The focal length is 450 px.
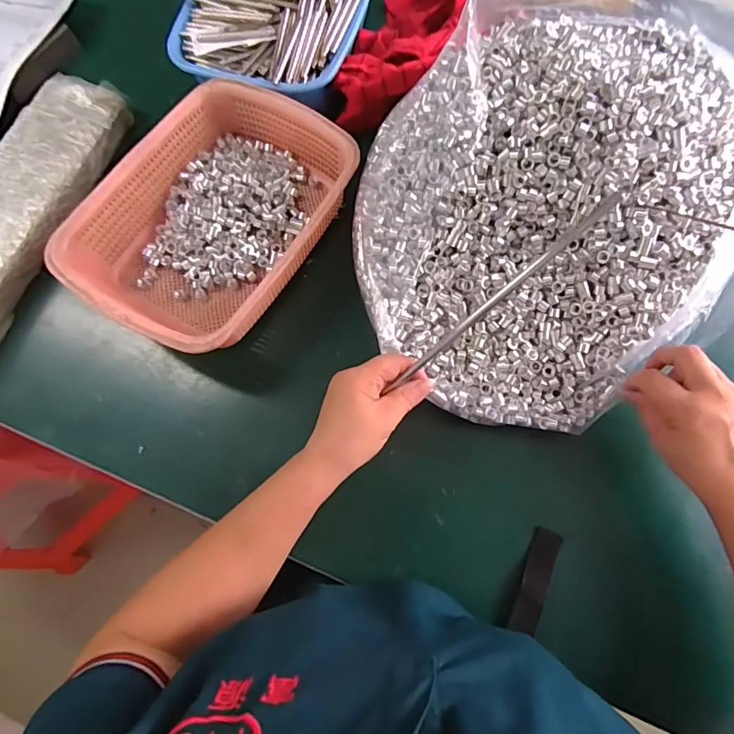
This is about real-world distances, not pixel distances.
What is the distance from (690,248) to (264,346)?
441 millimetres

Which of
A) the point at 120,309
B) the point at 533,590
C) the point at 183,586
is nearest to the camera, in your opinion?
the point at 183,586

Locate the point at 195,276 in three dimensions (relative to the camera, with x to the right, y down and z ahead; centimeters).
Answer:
(-18.9, -10.3, 52.8)

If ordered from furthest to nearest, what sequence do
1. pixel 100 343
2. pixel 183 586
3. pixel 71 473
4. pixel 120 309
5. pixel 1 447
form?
pixel 71 473, pixel 1 447, pixel 100 343, pixel 120 309, pixel 183 586

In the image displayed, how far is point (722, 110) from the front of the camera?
429mm

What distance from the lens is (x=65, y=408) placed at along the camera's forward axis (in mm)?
503

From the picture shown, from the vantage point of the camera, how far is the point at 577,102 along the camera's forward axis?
1.295 feet

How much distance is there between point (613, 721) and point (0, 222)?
28.05 inches

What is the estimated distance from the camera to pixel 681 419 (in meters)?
0.350

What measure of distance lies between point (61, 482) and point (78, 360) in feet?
1.576

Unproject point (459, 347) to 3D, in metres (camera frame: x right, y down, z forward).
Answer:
(0.096, -0.021, 0.453)

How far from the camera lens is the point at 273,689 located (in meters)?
0.258

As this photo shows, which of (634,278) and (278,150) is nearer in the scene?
(634,278)

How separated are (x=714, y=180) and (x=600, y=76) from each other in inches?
5.88

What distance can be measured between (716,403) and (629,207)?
0.626ft

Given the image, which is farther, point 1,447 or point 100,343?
point 1,447

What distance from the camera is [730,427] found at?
33.6 cm

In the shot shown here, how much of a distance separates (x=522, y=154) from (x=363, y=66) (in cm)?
24.9

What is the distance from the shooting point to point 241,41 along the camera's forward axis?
537mm

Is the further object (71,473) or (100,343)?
(71,473)

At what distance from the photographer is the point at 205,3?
56.2 cm

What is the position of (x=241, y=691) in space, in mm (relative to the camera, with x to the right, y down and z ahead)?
(-66, 175, 261)

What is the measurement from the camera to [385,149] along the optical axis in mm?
465
